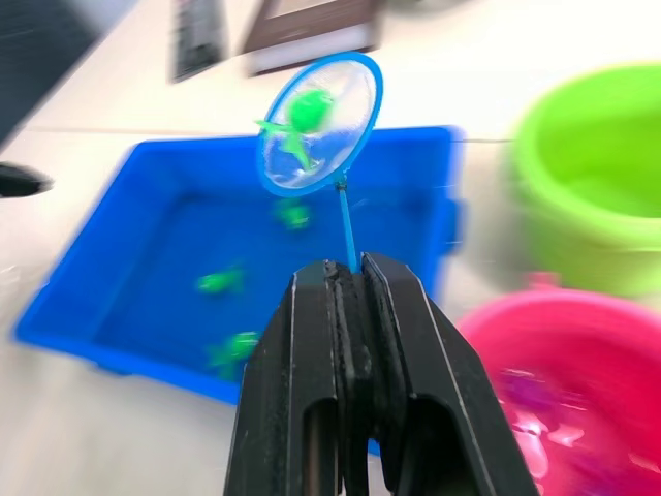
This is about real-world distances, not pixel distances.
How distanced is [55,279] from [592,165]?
405 millimetres

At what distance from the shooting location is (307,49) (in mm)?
499

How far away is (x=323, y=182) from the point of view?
0.182 m

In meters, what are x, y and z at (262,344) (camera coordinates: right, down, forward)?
(-0.011, 0.016, 0.065)

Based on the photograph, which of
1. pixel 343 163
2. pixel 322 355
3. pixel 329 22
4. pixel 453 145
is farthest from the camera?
pixel 329 22

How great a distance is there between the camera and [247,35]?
0.567 meters

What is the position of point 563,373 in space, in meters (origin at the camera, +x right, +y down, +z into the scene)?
(0.121, 0.067, 0.207)

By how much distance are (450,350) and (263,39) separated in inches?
22.06

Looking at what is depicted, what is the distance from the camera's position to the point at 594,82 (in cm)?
22.8

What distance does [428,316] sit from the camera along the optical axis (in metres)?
0.066

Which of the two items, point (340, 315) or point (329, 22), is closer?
point (340, 315)

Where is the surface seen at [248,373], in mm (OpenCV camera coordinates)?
(-12, 19, 60)

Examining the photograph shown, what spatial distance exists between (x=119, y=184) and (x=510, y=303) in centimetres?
34.0

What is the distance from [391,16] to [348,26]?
0.060m

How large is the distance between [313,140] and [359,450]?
15.5 cm

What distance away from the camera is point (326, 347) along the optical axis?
0.061 metres

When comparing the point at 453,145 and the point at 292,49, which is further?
the point at 292,49

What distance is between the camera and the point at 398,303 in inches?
2.67

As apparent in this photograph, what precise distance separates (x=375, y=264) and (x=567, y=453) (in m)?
0.195

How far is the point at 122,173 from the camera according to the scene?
0.371 meters

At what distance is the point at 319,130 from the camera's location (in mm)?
193

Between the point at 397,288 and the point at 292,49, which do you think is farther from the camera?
the point at 292,49

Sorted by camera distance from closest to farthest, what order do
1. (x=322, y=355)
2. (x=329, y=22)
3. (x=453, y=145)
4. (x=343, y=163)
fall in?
1. (x=322, y=355)
2. (x=343, y=163)
3. (x=453, y=145)
4. (x=329, y=22)
